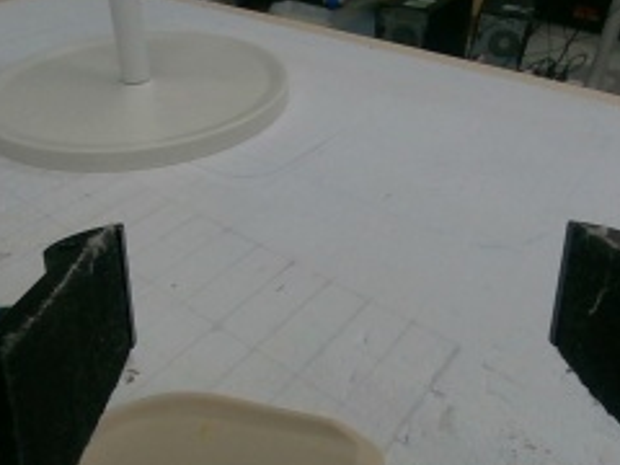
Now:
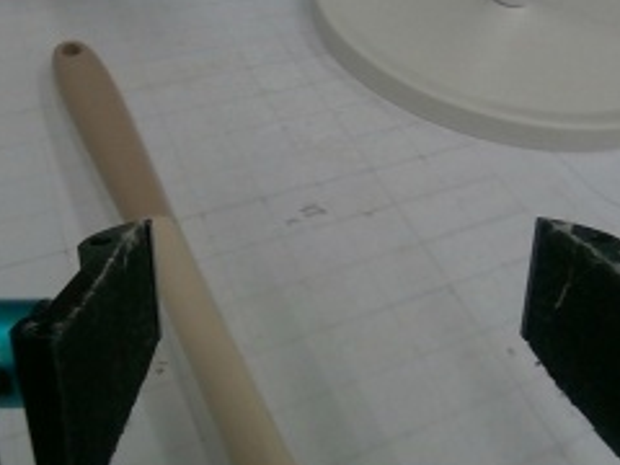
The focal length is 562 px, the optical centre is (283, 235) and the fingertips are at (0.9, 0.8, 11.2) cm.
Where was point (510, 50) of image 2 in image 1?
[142, 109]
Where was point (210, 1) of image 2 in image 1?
out of view
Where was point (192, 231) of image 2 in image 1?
out of view
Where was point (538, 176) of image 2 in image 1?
[180, 179]
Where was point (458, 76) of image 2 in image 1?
[103, 135]
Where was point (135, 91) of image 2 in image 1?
out of view
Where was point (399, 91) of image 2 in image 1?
[59, 159]
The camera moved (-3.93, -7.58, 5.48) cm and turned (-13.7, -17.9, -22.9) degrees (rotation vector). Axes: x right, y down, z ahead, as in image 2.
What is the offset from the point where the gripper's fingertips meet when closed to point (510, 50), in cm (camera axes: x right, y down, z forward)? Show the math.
In image 1: (142, 109)
Lens distortion: small
With the camera's turn undone = (142, 109) rotated by (13.7, 17.9, 22.9) degrees = (405, -52)
Parallax in x = 405 - 510 = -105 px
Pixels from centre = 405 - 283 = 122 px
Depth = (focal length * move right - pixels from centre * move ahead) / parallax = (562 * (-3.93) - 122 * 5.48) / (-105) = (-2208.66 - 668.56) / (-105) = -2877.22 / (-105) = 27.4 cm
Right of the camera ~ 11.2 cm
Down from the camera ~ -9.1 cm
From the fingertips = (right, down, depth) - fingertips = (11.2, -9.1, 27.4) - (0.9, 0.8, 11.2) = (10.3, -9.9, 16.2) cm
Would the fingertips close on that exact spot? no
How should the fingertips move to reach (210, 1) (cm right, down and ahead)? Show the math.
In image 1: out of view, so can't triangulate
Depth by eye ~ 29.7 cm
Right of the camera = (x - centre x) * depth / focal length = (210 - 283) * 29.7 / 562 = -3.9 cm
Down from the camera = (y - centre y) * depth / focal length = (1 - 235) * 29.7 / 562 = -12.4 cm
From the fingertips = (right, down, depth) - fingertips = (-3.9, -12.4, 29.7) - (0.9, 0.8, 11.2) = (-4.8, -13.2, 18.5) cm
Would the fingertips close on that exact spot? no
